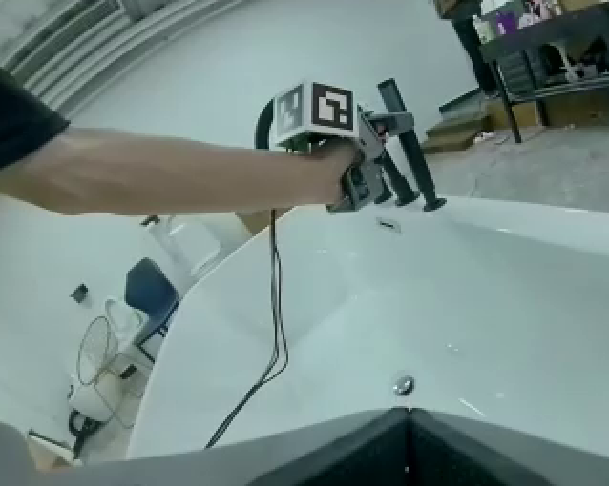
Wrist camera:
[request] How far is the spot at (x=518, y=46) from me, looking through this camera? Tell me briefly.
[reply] The depth of the spot at (x=518, y=46) is 1.38 meters.
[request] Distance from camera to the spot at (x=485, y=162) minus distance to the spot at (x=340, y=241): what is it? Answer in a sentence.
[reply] Depth-wise, the spot at (x=485, y=162) exceeds the spot at (x=340, y=241) by 0.76 meters.
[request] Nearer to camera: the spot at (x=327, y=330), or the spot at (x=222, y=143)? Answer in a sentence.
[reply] Looking at the spot at (x=327, y=330) and the spot at (x=222, y=143), what sits nearer the lens is the spot at (x=327, y=330).
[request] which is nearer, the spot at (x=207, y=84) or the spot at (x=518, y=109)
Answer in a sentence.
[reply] Of the spot at (x=207, y=84) and the spot at (x=518, y=109), the lower depth value goes to the spot at (x=518, y=109).
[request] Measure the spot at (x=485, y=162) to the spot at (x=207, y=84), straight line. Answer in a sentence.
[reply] distance from the spot at (x=485, y=162) to the spot at (x=207, y=84) is roughly 2.73 meters
